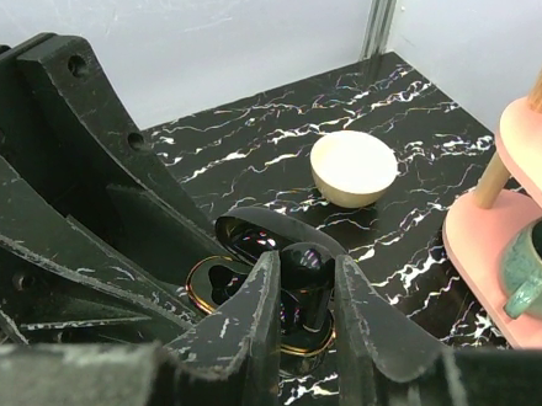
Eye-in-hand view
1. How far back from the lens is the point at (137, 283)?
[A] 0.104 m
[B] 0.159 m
B
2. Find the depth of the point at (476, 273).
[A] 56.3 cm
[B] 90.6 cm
A
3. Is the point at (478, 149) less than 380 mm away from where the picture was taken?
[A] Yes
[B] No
B
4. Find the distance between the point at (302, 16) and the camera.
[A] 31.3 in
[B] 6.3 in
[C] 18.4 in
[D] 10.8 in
A
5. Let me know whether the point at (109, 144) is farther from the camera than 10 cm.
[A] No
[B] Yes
B
